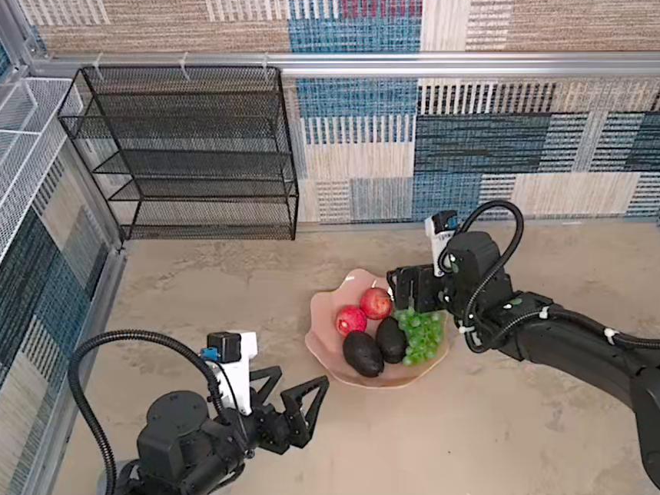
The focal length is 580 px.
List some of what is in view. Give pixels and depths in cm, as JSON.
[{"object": "black wire shelf rack", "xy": [169, 153], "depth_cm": 112.4}]
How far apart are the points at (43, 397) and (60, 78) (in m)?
0.54
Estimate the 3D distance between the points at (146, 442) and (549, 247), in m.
0.90
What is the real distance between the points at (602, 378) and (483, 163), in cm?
65.7
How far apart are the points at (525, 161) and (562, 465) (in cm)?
58.5
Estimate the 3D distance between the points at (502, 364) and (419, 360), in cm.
15.9
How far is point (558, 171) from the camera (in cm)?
118.3
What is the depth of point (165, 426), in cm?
55.0
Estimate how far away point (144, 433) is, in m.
0.54
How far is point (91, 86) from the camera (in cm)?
96.3
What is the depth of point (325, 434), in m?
0.95
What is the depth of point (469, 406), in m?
0.97
